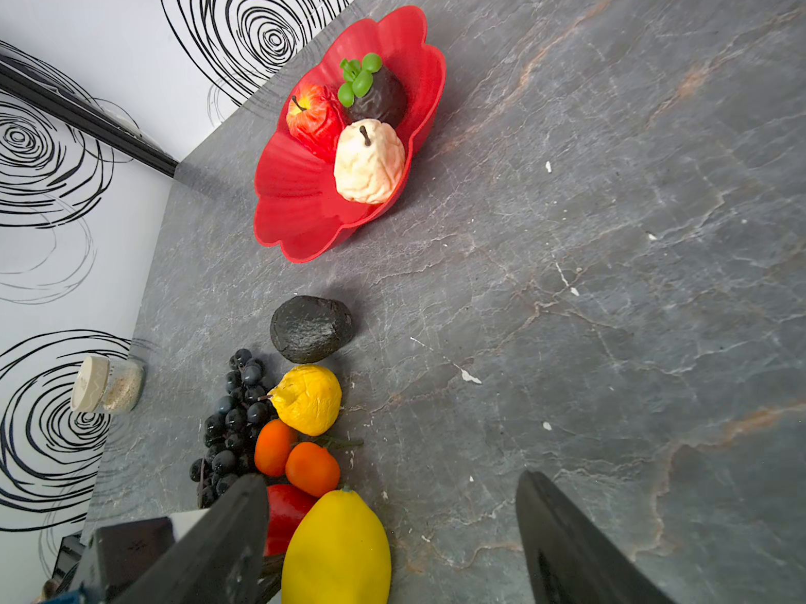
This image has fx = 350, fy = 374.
Q1. Before approaching the cream wrinkled fruit at <369, 165>, how far must I move horizontally and vertically to be lined up (mm)? Roughly is fine. Answer in JSON. Positive means right and up.
A1. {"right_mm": -13, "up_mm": 50}

Q2. Would a 100 mm advance of the TCP along its approach vector fall short of the cream wrinkled fruit at <369, 165>? Answer in JSON.
A2. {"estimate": true}

Q3. Left or right: which way must the jaws travel to line up with the fruit bowl at <307, 219>? Answer in JSON.
A3. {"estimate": "left"}

Q4. Is my end effector aligned on the dark avocado at <310, 322> inside 40 mm? Answer in JSON.
A4. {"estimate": false}

Q5. The smaller yellow lemon at <307, 394> sideways from the fingers: how far (mm)? Roughly is fine. Answer in JSON. Count right as positive.
A5. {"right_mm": -64}

